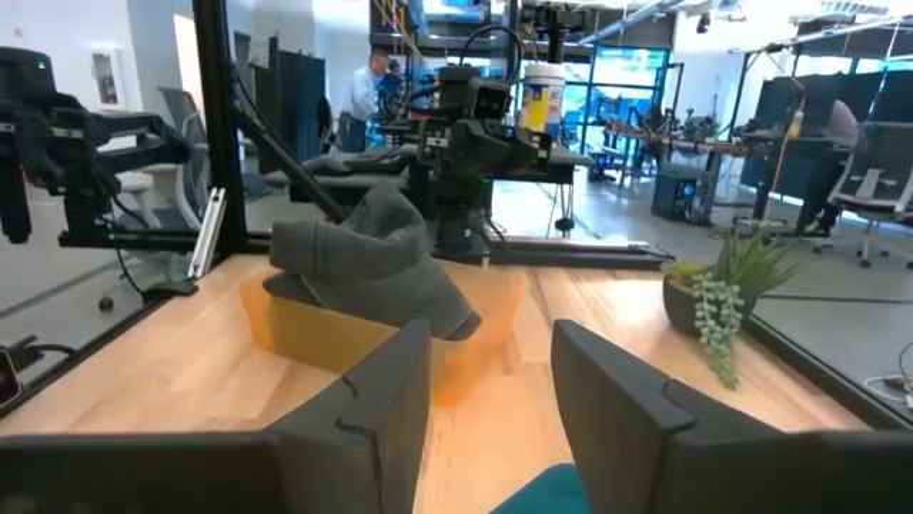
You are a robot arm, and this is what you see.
Measured left/right from the fingertips, the hat at (380,257) sits 77 millimeters left.
From the viewpoint of this photo, the hat at (380,257) is 417 millimeters away.
